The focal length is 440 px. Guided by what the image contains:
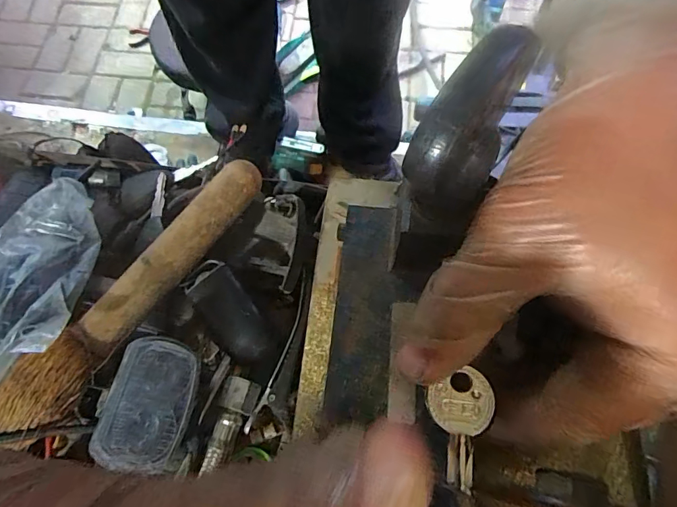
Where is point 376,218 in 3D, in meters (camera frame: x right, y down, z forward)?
(0.016, -0.015, 0.191)

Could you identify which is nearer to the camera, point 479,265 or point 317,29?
point 479,265

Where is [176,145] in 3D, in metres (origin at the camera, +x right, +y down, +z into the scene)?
(-0.326, -0.217, 0.877)

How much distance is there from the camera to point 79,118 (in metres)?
0.935

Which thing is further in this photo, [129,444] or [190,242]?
[190,242]

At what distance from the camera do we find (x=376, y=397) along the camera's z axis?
6.57 inches

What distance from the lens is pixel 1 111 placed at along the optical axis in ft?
3.046

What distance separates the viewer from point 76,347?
0.687 ft

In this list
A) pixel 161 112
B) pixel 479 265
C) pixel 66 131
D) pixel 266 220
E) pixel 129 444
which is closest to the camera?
pixel 479 265

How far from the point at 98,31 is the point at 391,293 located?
5.312 feet

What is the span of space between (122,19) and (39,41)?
0.876 ft

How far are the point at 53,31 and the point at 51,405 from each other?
163.3 cm

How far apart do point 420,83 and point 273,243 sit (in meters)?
1.245

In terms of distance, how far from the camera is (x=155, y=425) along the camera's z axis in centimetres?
19.9

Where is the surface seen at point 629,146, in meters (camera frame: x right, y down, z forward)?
(0.068, -0.025, 0.106)

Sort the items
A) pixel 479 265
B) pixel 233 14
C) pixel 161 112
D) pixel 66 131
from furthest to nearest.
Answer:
1. pixel 161 112
2. pixel 66 131
3. pixel 233 14
4. pixel 479 265

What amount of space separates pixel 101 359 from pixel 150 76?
53.19 inches

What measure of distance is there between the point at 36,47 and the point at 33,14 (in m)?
0.151

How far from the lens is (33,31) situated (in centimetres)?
138.5

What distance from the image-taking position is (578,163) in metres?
0.110

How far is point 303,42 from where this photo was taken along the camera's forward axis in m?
1.230

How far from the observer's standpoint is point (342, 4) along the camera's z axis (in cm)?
61.2

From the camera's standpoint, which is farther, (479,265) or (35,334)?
(35,334)
